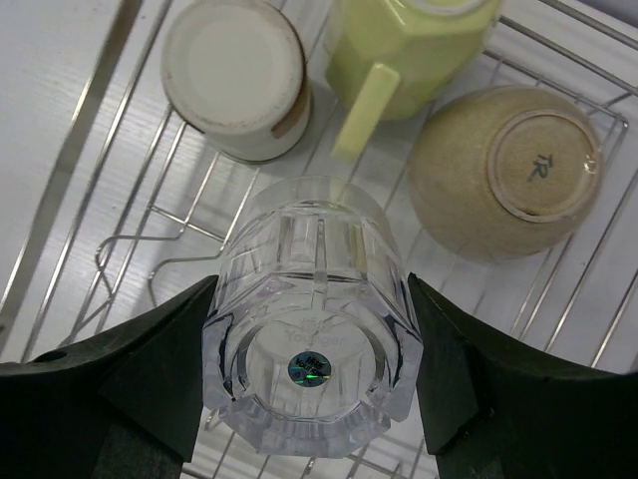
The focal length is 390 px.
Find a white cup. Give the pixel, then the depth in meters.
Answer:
[234, 75], 0.177 meters

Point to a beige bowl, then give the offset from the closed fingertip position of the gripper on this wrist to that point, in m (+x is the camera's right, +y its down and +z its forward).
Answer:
(503, 170), offset (0.096, -0.053, 0.052)

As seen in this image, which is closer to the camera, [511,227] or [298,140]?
[511,227]

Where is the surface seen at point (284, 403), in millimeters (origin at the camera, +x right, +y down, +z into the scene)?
(-12, 49, 115)

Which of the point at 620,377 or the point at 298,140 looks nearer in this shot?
the point at 620,377

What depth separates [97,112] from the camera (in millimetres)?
285

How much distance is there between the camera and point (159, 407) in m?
0.095

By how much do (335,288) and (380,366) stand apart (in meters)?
0.028

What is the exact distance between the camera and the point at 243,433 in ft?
0.376

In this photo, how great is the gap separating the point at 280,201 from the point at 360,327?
0.062 meters

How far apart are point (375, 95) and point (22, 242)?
283 millimetres

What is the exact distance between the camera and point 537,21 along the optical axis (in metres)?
0.281

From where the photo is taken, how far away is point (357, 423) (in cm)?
11.6

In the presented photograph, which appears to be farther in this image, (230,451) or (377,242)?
(230,451)

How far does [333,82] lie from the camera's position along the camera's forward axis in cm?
24.5

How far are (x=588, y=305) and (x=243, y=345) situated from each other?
295 millimetres

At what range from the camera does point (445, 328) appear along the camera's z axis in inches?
3.81

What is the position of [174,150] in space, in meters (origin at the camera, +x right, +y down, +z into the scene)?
(-0.112, -0.064, 0.288)

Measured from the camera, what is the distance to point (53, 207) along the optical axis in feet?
0.953

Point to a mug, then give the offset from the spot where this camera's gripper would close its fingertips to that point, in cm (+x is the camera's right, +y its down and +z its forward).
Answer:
(399, 45), offset (3.6, -10.0, 1.6)
